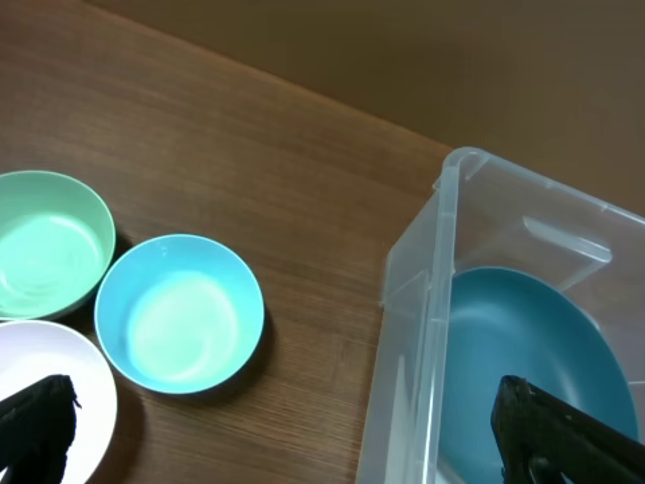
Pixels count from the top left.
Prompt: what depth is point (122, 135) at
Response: 41.8 centimetres

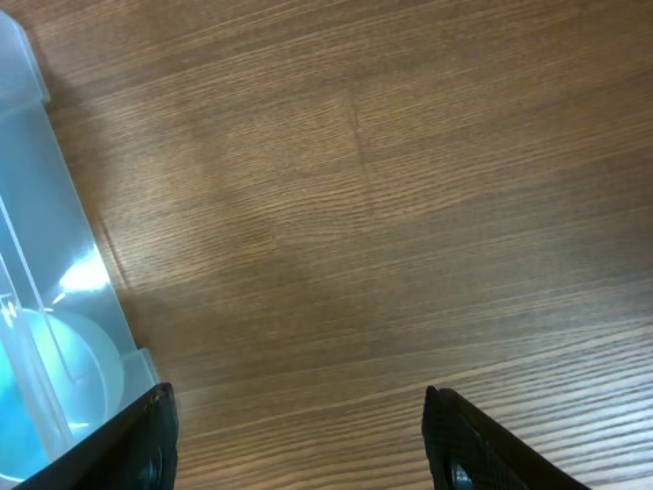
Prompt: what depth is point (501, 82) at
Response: 31.0 centimetres

